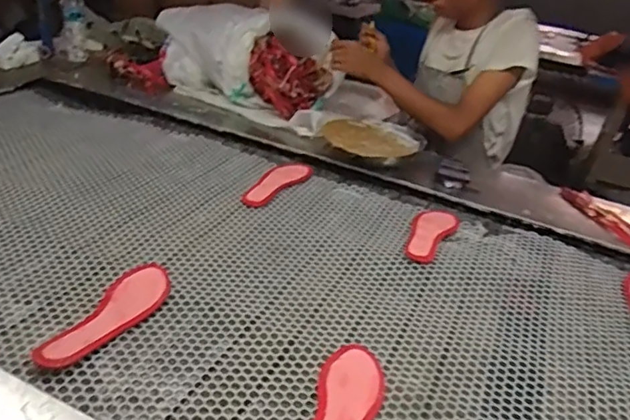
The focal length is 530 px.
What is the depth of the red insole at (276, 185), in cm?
117.5
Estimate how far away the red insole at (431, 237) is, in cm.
105.1
